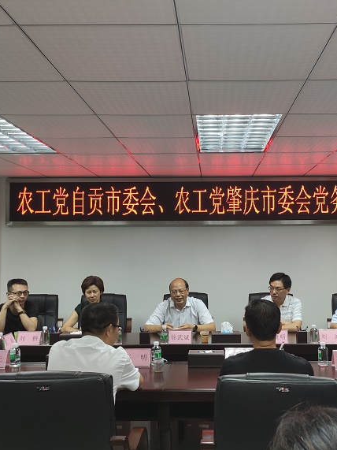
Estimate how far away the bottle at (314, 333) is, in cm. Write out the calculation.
Endpoints: (313, 324), (314, 343)
Actual size ≈ 16.6 cm
Apparent size = sqrt((314 - 313)^2 + (343 - 324)^2) = 19 px
Focal length ≈ 470 px
Depth = focal length * actual size / apparent size = 470 * 16.6 / 19 = 410.6 cm
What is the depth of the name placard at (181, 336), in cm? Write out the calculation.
Endpoints: (168, 336), (192, 337)
Actual size ≈ 21.2 cm
Apparent size = sqrt((192 - 168)^2 + (337 - 336)^2) = 24 px
Depth = focal length * actual size / apparent size = 470 * 21.2 / 24 = 415.2 cm
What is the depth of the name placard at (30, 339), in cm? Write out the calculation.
Endpoints: (16, 338), (41, 338)
Actual size ≈ 20.3 cm
Apparent size = 41 - 16 = 25 px
Depth = focal length * actual size / apparent size = 470 * 20.3 / 25 = 381.6 cm
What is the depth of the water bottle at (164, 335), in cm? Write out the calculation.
Endpoints: (164, 324), (163, 343)
Actual size ≈ 16.4 cm
Apparent size = sqrt((164 - 163)^2 + (343 - 324)^2) = 19 px
Depth = focal length * actual size / apparent size = 470 * 16.4 / 19 = 405.7 cm
